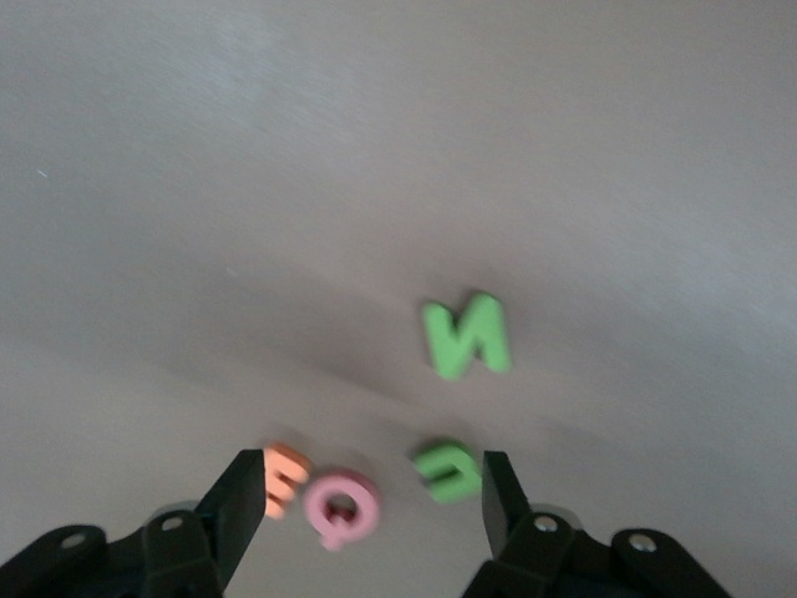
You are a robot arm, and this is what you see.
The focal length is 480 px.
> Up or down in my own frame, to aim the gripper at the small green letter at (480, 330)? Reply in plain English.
Move the gripper up.
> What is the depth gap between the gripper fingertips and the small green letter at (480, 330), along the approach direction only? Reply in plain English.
That'd be 37 mm.
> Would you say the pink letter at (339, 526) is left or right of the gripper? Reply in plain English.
Left, that's it.
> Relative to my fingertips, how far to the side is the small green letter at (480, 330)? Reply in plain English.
Roughly 42 mm to the right.
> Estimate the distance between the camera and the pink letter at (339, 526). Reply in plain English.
Its depth is about 221 mm.
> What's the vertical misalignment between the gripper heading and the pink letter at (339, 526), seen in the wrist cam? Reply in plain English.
Moving 45 mm down aligns it.
